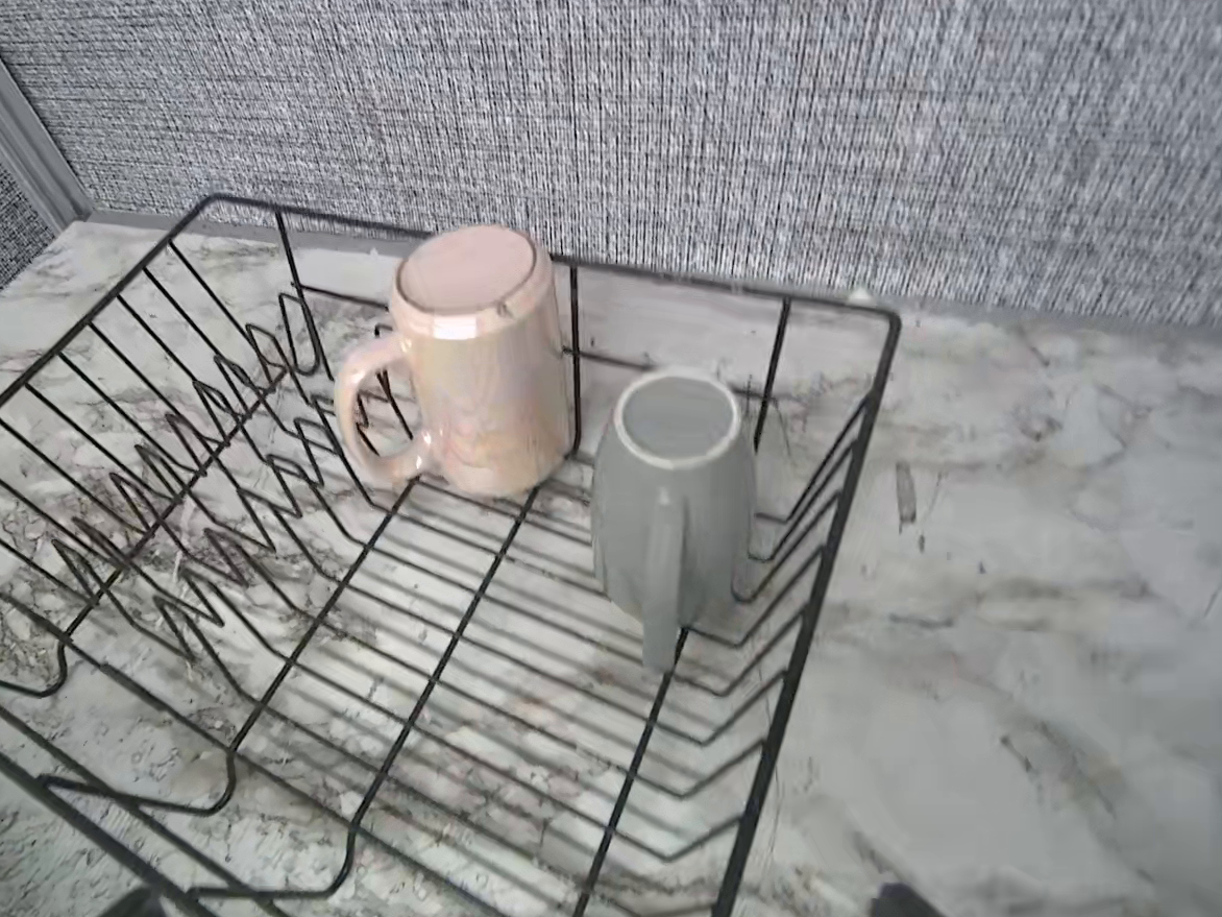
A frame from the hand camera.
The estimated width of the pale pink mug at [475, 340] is 11.5 cm.
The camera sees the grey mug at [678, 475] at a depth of 28.3 cm.
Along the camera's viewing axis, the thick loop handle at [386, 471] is 40.0 cm out.
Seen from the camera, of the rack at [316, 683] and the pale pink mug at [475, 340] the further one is the rack.
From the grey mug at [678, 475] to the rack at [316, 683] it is 23.9 cm.
